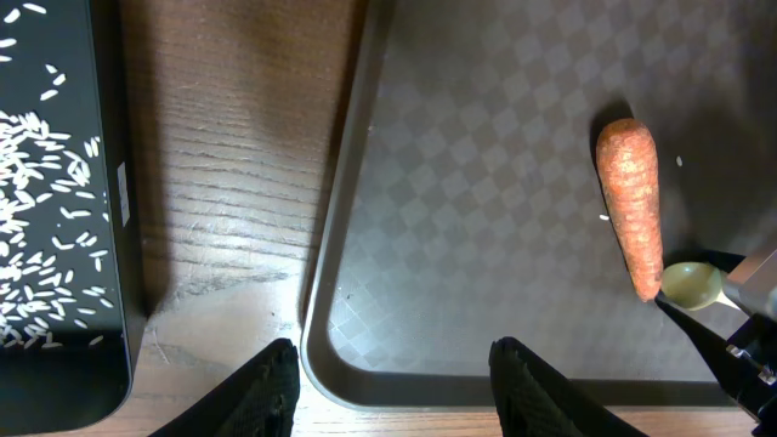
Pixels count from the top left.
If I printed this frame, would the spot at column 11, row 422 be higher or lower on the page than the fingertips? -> lower
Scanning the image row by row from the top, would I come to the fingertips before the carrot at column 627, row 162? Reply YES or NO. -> NO
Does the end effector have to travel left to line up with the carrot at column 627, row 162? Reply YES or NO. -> NO
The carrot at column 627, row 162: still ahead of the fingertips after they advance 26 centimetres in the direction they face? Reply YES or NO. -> NO
